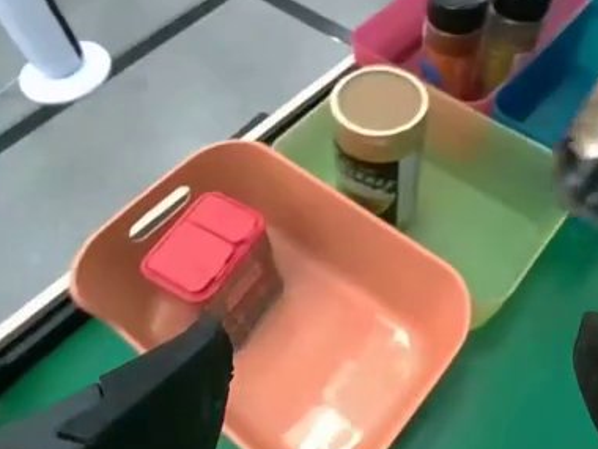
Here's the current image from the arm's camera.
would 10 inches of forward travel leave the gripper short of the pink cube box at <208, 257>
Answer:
No.
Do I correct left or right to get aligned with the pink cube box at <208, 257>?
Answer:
Left, I think.
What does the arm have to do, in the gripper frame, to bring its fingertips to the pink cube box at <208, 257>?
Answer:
Go 3.6 inches left, 1.7 inches down and 6.5 inches forward.
